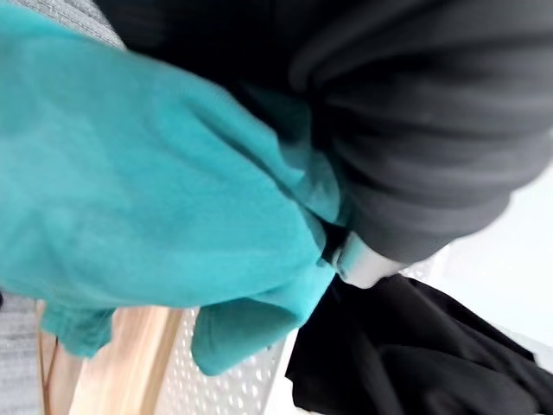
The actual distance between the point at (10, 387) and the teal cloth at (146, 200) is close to 101.5 cm.
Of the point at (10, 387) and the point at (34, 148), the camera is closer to the point at (34, 148).
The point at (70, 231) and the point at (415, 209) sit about 9.7 cm from each other.
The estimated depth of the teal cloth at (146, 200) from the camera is 7.7 cm.
